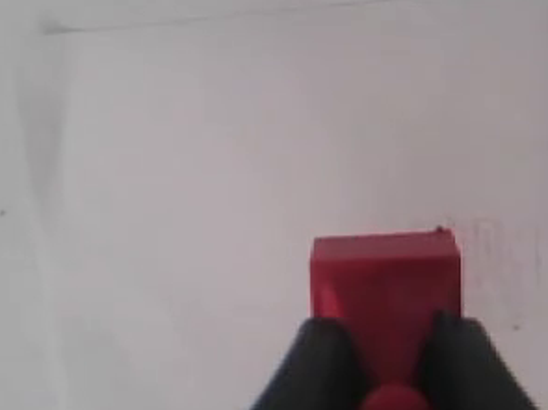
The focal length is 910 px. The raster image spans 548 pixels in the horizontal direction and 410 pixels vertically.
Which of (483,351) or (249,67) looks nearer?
(483,351)

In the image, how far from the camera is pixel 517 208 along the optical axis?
17.2 cm

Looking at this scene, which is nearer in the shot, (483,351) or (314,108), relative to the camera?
(483,351)

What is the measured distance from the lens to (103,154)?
18.2cm

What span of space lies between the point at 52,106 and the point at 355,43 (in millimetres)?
60

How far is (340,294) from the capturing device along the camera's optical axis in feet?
0.386

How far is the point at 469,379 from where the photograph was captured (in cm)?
9.6

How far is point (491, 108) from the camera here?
17.0 cm

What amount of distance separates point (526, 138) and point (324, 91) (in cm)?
4.0

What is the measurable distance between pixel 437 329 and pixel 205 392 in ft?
0.279

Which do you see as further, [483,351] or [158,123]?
[158,123]

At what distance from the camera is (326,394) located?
0.312 feet

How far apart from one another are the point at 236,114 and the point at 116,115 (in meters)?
0.023

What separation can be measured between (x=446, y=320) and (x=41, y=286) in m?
0.100

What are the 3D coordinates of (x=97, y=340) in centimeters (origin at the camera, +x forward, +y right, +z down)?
(18.8, -3.4, 2.6)

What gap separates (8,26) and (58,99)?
17mm

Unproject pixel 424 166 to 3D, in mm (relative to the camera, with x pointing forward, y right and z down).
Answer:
(173, 29, -7)

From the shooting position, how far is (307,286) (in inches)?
7.08

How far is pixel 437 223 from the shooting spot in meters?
0.174

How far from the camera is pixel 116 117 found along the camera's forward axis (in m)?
0.181

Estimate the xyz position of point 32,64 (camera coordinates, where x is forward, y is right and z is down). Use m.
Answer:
(0.182, -0.046, -0.027)
